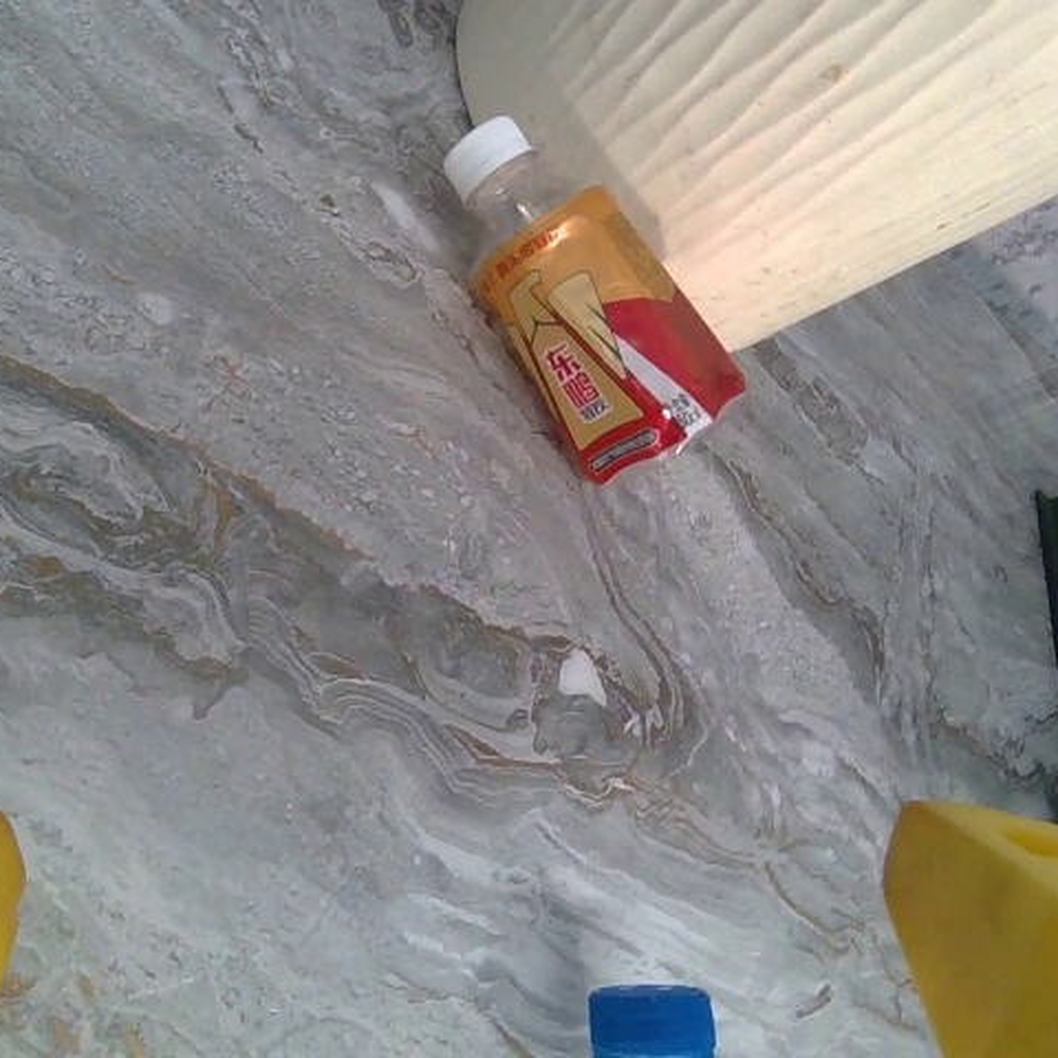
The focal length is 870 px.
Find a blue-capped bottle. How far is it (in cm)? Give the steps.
Position in the image: (638, 1019)
Edge pixels: (589, 1021), (713, 1021)
Span in the image = 713 - 589 = 124 px
Real span ≈ 3.2 cm
Depth = focal length * real span / span in the image = 870 * 3.2 / 124 = 22.5 cm
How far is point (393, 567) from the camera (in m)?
0.265
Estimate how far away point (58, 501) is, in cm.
21.3
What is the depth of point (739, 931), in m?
0.298
